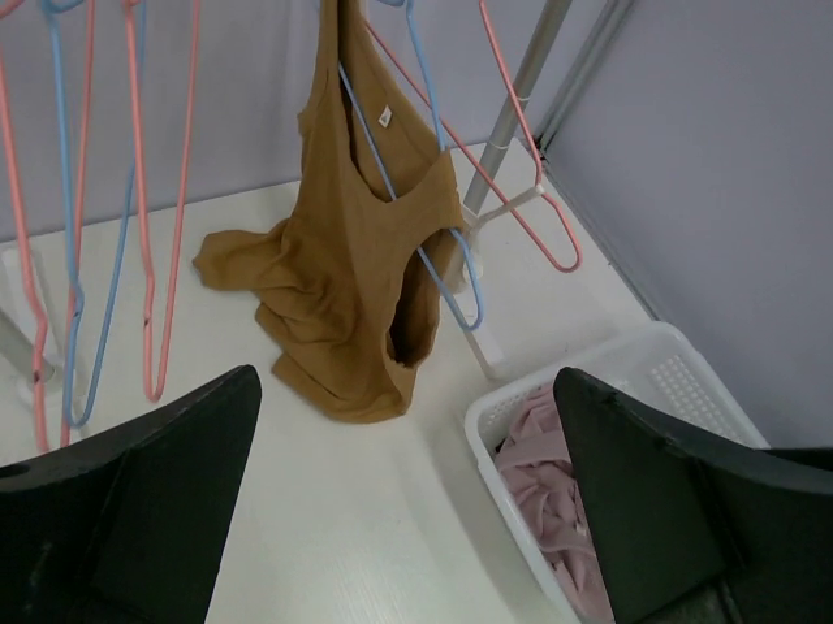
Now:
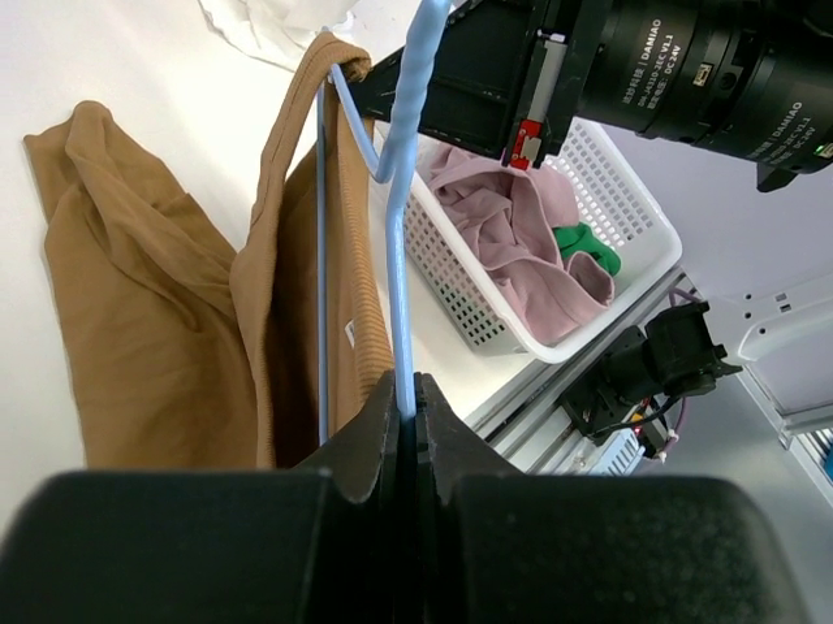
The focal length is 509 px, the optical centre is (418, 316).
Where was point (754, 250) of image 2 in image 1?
out of view
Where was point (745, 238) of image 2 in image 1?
out of view
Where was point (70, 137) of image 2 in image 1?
hidden
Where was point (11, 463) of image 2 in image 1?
out of view
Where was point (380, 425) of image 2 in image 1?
on the gripper
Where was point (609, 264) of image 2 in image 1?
hidden
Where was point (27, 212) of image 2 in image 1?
hidden
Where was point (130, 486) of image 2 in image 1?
on the gripper
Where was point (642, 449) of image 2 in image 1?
out of view
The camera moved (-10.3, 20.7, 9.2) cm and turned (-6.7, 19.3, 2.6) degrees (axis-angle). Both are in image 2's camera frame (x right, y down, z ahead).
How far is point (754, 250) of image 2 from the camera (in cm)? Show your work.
In image 1: out of view, so can't triangulate
Estimated depth ≈ 73.1 cm
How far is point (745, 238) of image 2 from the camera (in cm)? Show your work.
In image 1: out of view, so can't triangulate
Estimated depth ≈ 73.3 cm
